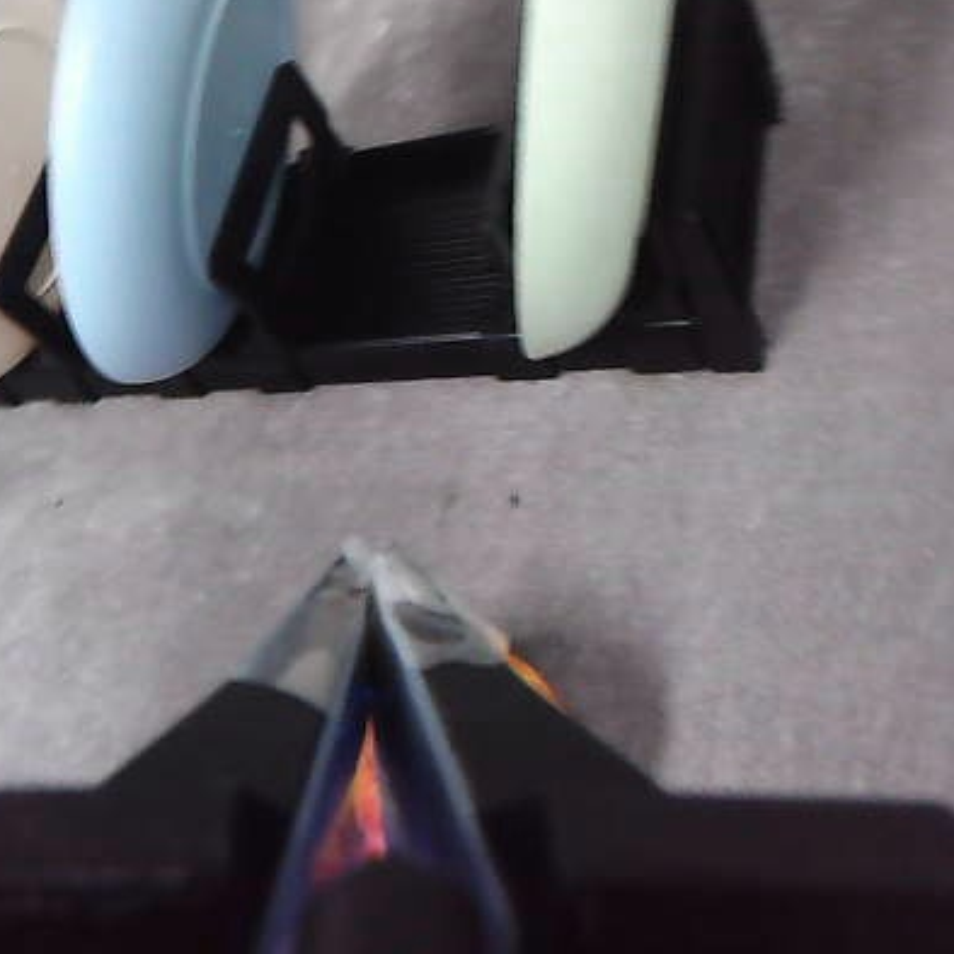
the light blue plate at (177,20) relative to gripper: 0.058 m to the left, 0.051 m up, 0.230 m forward
